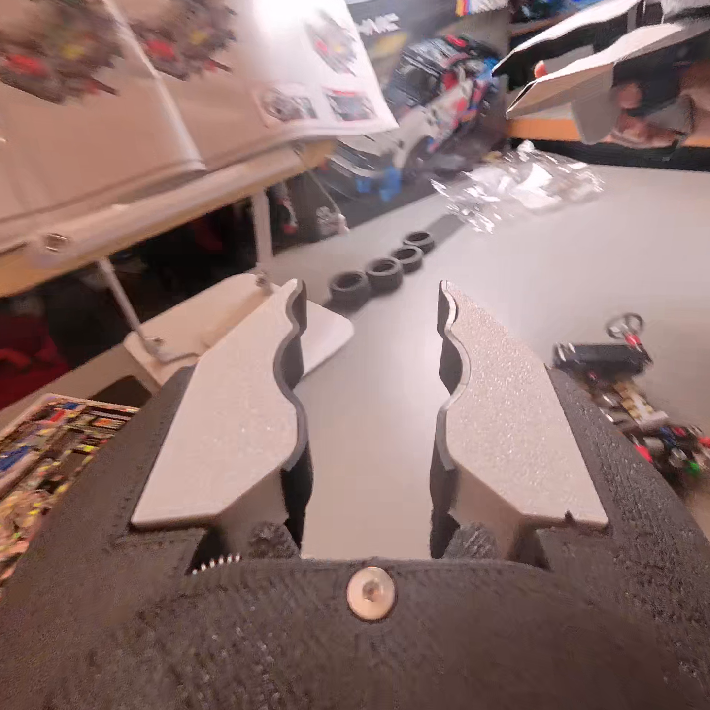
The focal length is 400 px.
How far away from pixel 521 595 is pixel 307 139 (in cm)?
34.8

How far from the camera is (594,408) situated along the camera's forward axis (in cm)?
8.1

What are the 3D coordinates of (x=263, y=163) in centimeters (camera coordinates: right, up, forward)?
(-7.1, 15.5, 30.8)

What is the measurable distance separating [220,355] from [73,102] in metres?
0.259

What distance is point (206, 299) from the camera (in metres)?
0.484

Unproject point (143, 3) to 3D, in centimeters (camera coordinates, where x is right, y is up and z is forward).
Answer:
(-14.5, 24.4, 26.0)

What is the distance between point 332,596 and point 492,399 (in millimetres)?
50

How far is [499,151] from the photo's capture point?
2.135 feet

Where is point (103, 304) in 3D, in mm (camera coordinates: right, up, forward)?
(-1199, 261, 1956)

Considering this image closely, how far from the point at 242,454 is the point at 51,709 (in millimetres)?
36

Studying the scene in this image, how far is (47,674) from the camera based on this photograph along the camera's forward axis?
52 millimetres

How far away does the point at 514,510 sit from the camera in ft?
0.213

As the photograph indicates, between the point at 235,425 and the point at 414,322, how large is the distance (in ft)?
1.060

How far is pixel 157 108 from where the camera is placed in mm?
264

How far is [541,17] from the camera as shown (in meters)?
2.768

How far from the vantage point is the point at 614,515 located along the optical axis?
0.064m

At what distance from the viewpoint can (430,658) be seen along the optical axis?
0.156ft

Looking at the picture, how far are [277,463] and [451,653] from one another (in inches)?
1.51
